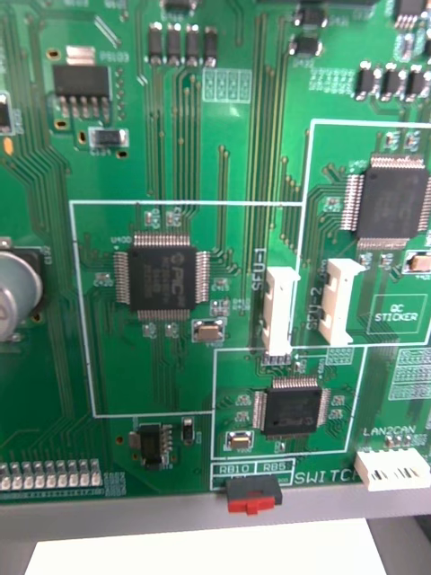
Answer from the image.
(1) Can you see whether the board located at <216, 134> or point <348, 542> is farther from the camera?
[A] the board located at <216, 134> [B] point <348, 542>
Solution: B
(2) Tell me how far into the scene point <357, 512> sits, measured from the camera.
[A] 2.9 inches [B] 5.1 inches
Solution: A
(3) For this image, determine the depth of point <273, 166>.
[A] 2.9 inches [B] 1.9 inches
Solution: B
(4) Q: distance between the board located at <216, 134> and point <150, 501>?
[A] 2.6 inches [B] 7.5 inches [C] 4.4 inches
Solution: A
(5) Next, the distance between point <30, 420> and point <348, 542>.
[A] 7.4 inches [B] 11.9 inches
Solution: B
